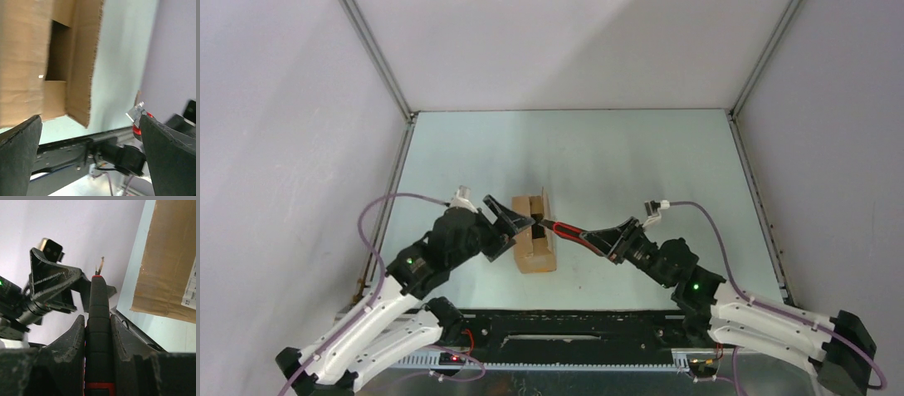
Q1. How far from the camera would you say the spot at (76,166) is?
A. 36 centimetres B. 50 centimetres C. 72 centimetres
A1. B.

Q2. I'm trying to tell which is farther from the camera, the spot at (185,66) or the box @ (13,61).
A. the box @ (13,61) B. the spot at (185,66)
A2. B.

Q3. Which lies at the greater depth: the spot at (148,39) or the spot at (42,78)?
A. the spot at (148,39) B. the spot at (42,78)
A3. A.

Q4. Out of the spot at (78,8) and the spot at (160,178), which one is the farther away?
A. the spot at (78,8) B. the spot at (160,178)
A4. A.

